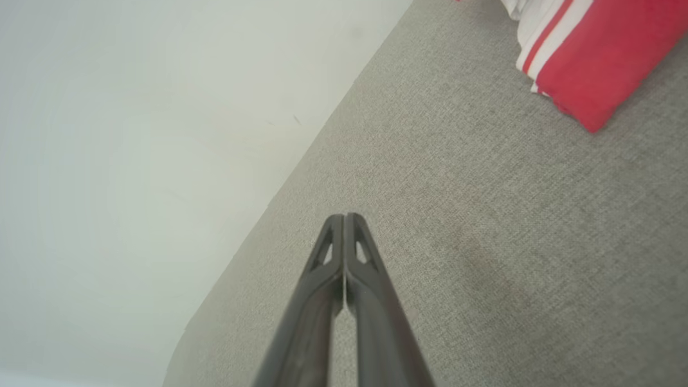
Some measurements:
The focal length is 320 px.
(1) What distance is the point at (134,146) from the camera at? (Unit: metres)
Solution: 0.59
(2) Compute the depth of the point at (156,319) in camera coordinates. (Unit: metres)
Solution: 0.81
(3) Can you measure the point at (134,146) to the point at (500,54)? (Unit: metres)
Solution: 0.62
(4) Find which of the point at (670,378) and the point at (454,193) lies farther from the camera.
Solution: point at (454,193)
